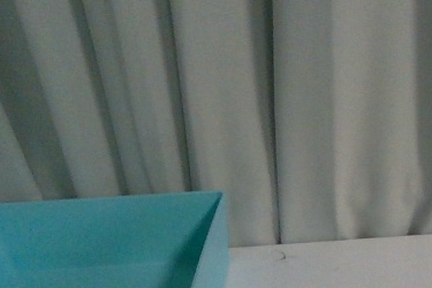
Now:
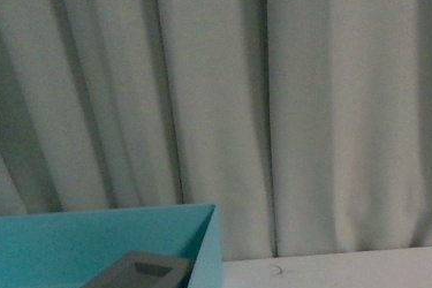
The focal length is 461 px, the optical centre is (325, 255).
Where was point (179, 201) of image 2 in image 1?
[187, 188]
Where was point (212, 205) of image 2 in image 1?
[219, 193]
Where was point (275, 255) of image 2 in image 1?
[279, 242]
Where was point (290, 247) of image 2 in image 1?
[293, 234]
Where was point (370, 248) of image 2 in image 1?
[369, 235]
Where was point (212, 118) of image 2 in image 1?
[220, 109]
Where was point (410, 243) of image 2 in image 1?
[408, 231]
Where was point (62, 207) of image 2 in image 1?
[77, 194]
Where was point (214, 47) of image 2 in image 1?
[223, 42]
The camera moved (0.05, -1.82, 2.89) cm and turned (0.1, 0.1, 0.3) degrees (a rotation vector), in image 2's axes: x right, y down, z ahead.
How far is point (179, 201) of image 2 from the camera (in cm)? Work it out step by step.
In image 1: (187, 188)
Lens distortion: small
Corrected for the turn = (187, 188) rotated by (-0.1, -0.1, -0.3) degrees = (186, 190)
Shift in y = 190 − 201 = -11 px
Pixels from centre = 190 − 255 = -65 px
Depth = (focal length × move down − pixels from centre × move ahead) ÷ shift = (461 × (-1.82) − (-65) × 2.89) ÷ (-11) = (-839.02 − (-187.85)) ÷ (-11) = -651.17 ÷ (-11) = 59.2 cm
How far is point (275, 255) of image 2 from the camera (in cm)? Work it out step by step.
In image 1: (279, 242)
Lens distortion: small
Corrected for the turn = (279, 242) rotated by (-0.1, -0.1, -0.3) degrees = (278, 243)
Shift in y = 243 − 255 = -12 px
Pixels from centre = 243 − 255 = -12 px
Depth = (focal length × move down − pixels from centre × move ahead) ÷ shift = (461 × (-1.82) − (-12) × 2.89) ÷ (-12) = (-839.02 − (-34.68)) ÷ (-12) = -804.34 ÷ (-12) = 67.0 cm
